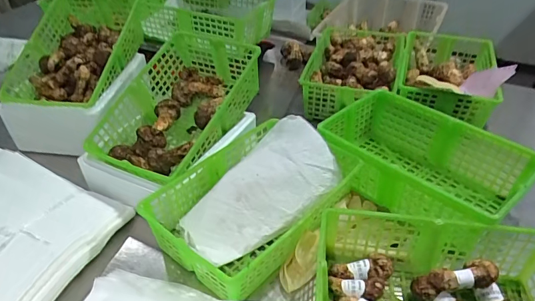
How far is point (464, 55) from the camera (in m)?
0.955
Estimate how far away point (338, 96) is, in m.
0.971
